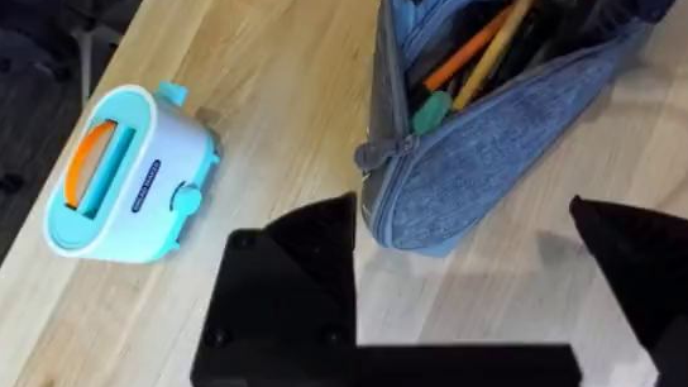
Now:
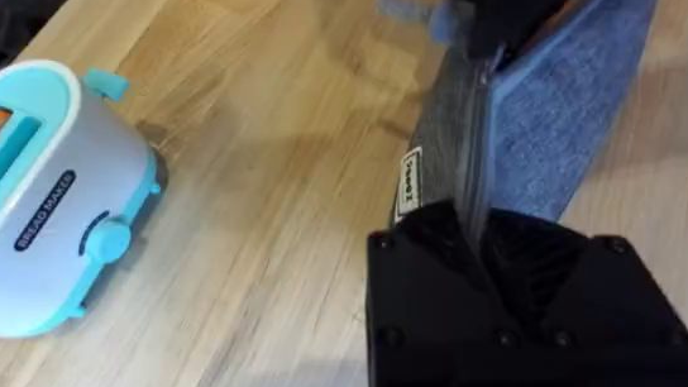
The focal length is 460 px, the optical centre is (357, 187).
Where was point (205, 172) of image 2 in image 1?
[248, 145]
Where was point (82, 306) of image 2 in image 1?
[177, 242]
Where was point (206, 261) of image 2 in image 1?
[253, 210]
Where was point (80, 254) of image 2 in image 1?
[171, 210]
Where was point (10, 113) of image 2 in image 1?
[116, 123]
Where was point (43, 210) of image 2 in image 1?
[144, 186]
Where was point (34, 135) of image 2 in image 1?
[133, 138]
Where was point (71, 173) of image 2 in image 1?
[158, 161]
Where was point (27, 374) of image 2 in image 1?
[150, 285]
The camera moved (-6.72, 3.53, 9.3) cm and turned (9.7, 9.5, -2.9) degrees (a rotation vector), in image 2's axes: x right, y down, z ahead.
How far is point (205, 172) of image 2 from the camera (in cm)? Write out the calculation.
In image 1: (248, 145)
Lens distortion: small
Corrected for the turn = (248, 145) rotated by (-9.7, -9.5, 2.9) degrees = (164, 215)
Disparity in y = 215 - 172 = 43 px
Pixels from centre = 215 - 187 = 28 px
Depth = (focal length * move down - pixels from centre * move ahead) / disparity = (460 * 3.53 - 28 * 9.3) / 43 = (1623.8 - 260.4) / 43 = 1363.4 / 43 = 31.7 cm
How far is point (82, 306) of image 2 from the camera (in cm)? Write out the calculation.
In image 1: (177, 242)
Lens distortion: small
Corrected for the turn = (177, 242) rotated by (-9.7, -9.5, 2.9) degrees = (68, 320)
Disparity in x = 68 - 82 = -14 px
Pixels from centre = 68 - 357 = -289 px
Depth = (focal length * move right - pixels from centre * move ahead) / disparity = (460 * (-6.72) - (-289) * 9.3) / (-14) = (-3091.2 - (-2687.7)) / (-14) = -403.5 / (-14) = 28.8 cm
